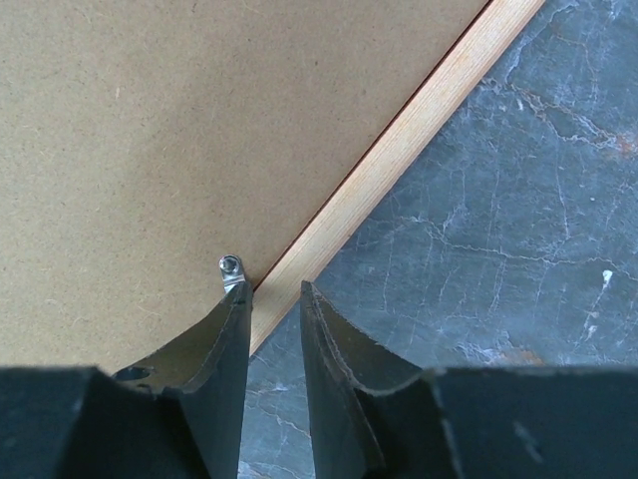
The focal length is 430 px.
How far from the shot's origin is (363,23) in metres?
0.150

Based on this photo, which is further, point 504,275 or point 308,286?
point 504,275

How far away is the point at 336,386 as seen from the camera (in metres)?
0.063

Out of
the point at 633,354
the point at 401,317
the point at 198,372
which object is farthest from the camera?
the point at 633,354

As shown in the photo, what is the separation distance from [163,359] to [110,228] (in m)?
0.088

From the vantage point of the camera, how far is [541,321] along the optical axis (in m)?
0.197

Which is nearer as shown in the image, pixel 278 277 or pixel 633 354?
pixel 278 277

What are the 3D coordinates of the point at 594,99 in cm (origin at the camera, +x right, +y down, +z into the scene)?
(11.0, -5.6, 18.4)

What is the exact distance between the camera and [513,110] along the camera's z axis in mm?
179

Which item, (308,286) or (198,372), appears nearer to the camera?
(198,372)

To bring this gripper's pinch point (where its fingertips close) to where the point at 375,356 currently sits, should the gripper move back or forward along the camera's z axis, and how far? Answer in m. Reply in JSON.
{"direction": "back", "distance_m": 0.065}

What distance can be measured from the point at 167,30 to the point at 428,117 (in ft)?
0.306

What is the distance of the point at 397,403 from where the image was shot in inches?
1.66

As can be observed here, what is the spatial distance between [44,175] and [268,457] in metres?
0.147

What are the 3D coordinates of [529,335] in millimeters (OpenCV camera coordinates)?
(92, 42, 197)

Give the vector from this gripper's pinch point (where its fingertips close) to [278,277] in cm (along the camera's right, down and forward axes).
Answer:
(0.1, -0.4, 0.8)

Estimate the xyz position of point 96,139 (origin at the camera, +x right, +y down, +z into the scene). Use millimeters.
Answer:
(-77, -35, 142)

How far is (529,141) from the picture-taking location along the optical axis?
0.597 ft

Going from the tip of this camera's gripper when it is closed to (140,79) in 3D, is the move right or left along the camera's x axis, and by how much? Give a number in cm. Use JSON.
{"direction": "left", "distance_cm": 4.5}

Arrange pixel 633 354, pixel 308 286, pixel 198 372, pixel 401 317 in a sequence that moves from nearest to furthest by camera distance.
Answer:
pixel 198 372, pixel 308 286, pixel 401 317, pixel 633 354

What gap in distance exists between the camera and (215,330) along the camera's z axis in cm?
9.6

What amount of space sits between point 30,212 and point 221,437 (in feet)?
0.382

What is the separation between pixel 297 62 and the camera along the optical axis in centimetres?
14.9

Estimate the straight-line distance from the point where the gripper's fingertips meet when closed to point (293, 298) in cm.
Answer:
1.1

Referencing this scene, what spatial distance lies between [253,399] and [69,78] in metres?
0.142

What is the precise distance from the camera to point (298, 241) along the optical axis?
156 mm

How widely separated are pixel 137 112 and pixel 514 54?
14.5 centimetres
